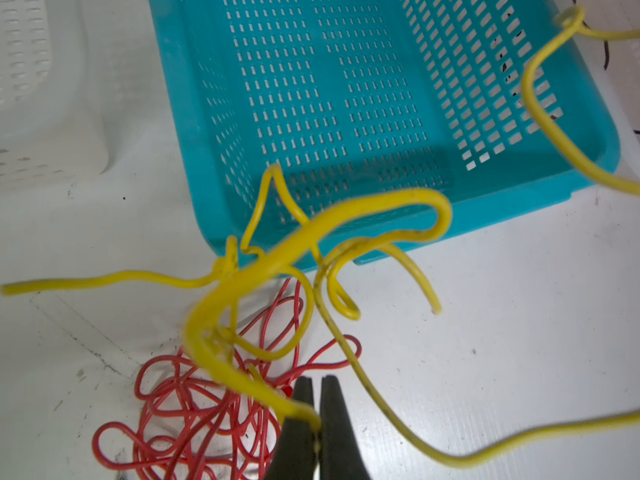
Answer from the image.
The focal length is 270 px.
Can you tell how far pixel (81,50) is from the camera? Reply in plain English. About 12 centimetres.
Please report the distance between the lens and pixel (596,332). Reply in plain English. Around 27 centimetres.
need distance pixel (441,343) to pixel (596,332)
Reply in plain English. The distance is about 17 centimetres.
